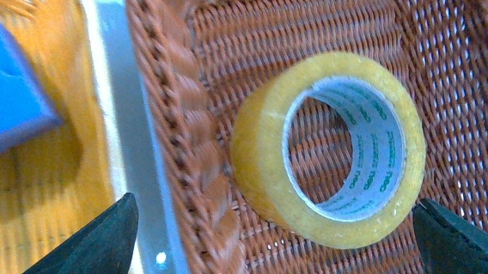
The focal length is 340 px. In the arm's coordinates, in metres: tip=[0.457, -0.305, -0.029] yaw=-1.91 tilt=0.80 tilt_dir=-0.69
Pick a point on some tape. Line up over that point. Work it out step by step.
Tape: pixel (264, 154)
Spot straight below the gripper: (209, 209)
Gap right in the picture ≈ 0.028 m
Gap up in the picture ≈ 0.029 m
Picture right, in the arm's axes = (cos(yaw), sin(yaw)) = (cos(-1.91), sin(-1.91)) = (-0.333, -0.943)
Picture up, in the arm's axes = (-sin(yaw), cos(yaw)) = (0.943, -0.333)
Move = gap right * picture right + gap up * picture up = 0.028 * (-0.333, -0.943) + 0.029 * (0.943, -0.333) = (0.018, -0.036) m
New position = tip + move = (0.457, -0.305) + (0.018, -0.036) = (0.475, -0.341) m
Distance to move = sqrt(0.018^2 + (-0.036)^2) = 0.040 m
Lined up to begin with (within 0.02 m)? 0.040 >= 0.02, so no
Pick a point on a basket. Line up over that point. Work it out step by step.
Basket: pixel (180, 54)
Spot straight below the gripper: (209, 209)
Gap right in the picture ≈ -0.014 m
Gap up in the picture ≈ 0.086 m
Picture right, in the arm's axes = (cos(yaw), sin(yaw)) = (cos(-1.91), sin(-1.91)) = (-0.333, -0.943)
Picture up, in the arm's axes = (-sin(yaw), cos(yaw)) = (0.943, -0.333)
Move = gap right * picture right + gap up * picture up = -0.014 * (-0.333, -0.943) + 0.086 * (0.943, -0.333) = (0.086, -0.015) m
New position = tip + move = (0.457, -0.305) + (0.086, -0.015) = (0.543, -0.320) m
Distance to move = sqrt(0.086^2 + (-0.015)^2) = 0.087 m
Lined up to begin with (within 0.02 m)? 0.087 >= 0.02, so no
